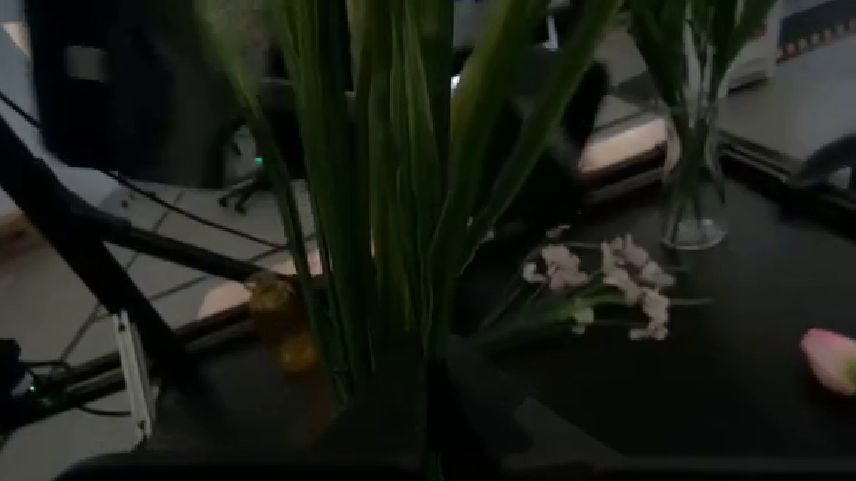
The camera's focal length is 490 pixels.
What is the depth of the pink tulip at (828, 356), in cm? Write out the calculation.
True size ≈ 3.8 cm
Edges: (828, 331), (828, 387)
Size in pixels = 387 − 331 = 56 px
Distance = focal length × true size ÷ size in pixels = 490 × 3.8 ÷ 56 = 33.2 cm
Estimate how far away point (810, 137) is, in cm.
194.6
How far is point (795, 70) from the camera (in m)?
2.418
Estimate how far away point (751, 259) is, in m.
0.436
